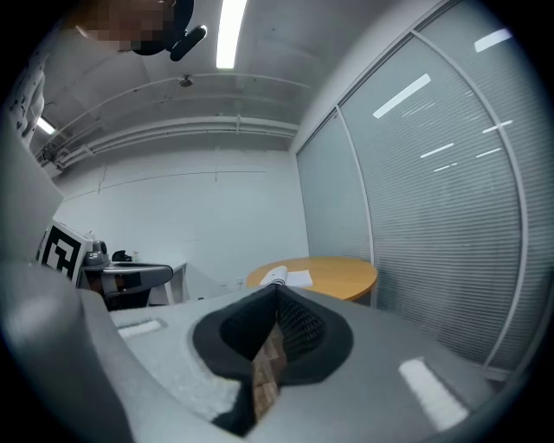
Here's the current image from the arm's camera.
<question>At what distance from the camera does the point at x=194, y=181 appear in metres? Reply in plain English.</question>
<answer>I'd say 1.93 metres.</answer>
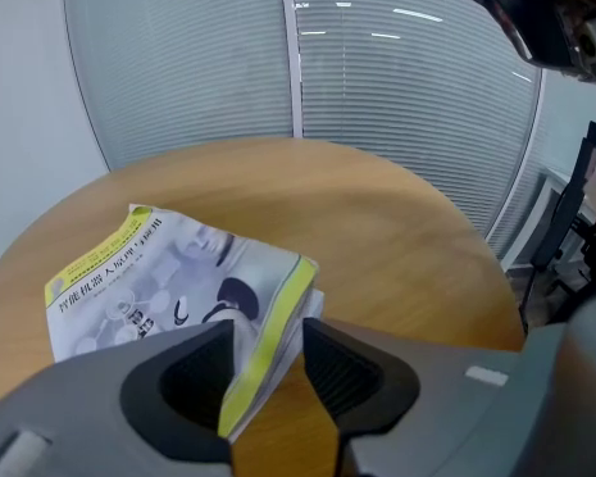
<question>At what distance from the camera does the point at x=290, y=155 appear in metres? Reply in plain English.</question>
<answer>I'd say 0.44 metres.</answer>
